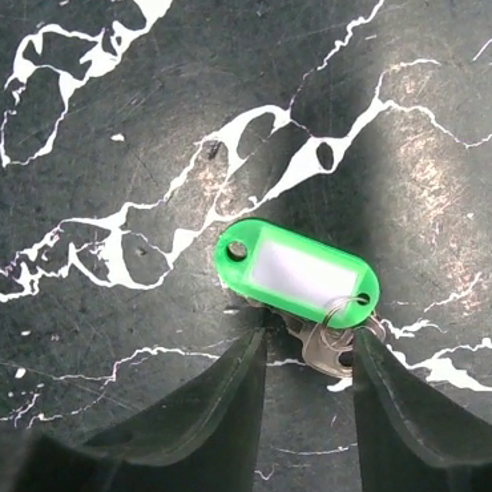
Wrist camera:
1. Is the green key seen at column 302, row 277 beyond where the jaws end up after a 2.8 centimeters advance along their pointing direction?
No.
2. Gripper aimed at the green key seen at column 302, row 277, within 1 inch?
Yes.
